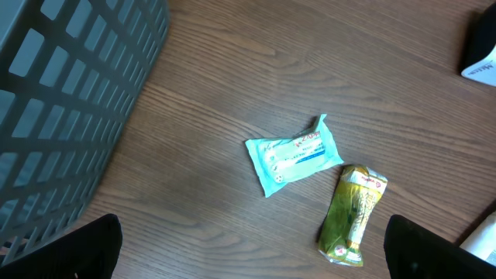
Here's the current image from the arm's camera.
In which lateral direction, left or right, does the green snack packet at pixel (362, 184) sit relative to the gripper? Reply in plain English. That's right.
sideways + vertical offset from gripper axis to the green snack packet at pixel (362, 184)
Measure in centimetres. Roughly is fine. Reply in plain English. Shift 15 centimetres right and 13 centimetres down.
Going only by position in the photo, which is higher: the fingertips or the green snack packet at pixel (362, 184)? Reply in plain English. The green snack packet at pixel (362, 184) is higher in the photo.
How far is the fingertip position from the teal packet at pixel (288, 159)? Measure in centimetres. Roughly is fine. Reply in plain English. I estimate 26 centimetres.
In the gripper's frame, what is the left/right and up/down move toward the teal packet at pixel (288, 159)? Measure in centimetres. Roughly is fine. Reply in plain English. It's 5 centimetres right and 11 centimetres down.
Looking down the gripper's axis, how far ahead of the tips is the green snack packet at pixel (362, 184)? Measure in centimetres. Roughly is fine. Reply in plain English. About 21 centimetres along the axis.
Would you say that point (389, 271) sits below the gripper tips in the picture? Yes.
